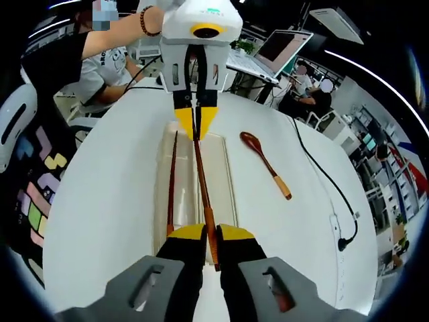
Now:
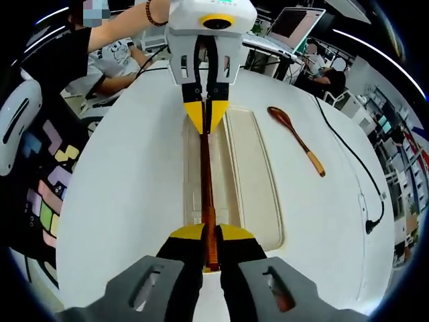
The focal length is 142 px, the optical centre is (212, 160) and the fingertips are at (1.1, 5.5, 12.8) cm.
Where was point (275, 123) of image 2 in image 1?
[246, 148]
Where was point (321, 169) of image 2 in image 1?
[287, 192]
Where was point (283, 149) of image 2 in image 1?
[250, 174]
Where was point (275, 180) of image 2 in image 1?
[236, 206]
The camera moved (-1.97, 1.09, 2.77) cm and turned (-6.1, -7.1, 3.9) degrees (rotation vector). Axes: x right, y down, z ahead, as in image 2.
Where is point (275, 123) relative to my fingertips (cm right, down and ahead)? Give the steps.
Same point in image 1: (246, 148)
Lens distortion: too large to triangulate
Depth by eye ≈ 25.7 cm
Right of the camera ≈ 12.8 cm
Down from the camera ≈ -7.6 cm
From the fingertips = (right, down, depth) - fingertips = (12.8, -7.6, 25.7) - (1.1, 5.5, 12.8) = (11.7, -13.1, 12.9) cm
Would closing now pinch that exact spot? no
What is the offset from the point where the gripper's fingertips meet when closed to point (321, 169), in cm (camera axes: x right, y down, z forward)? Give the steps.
Same point in image 1: (287, 192)
Lens distortion: too large to triangulate
Depth by eye ≈ 20.3 cm
Right of the camera ≈ 20.0 cm
Down from the camera ≈ 1.6 cm
From the fingertips = (right, down, depth) - fingertips = (20.0, 1.6, 20.3) - (1.1, 5.5, 12.8) = (18.9, -3.9, 7.5) cm
Would closing now pinch that exact spot? no
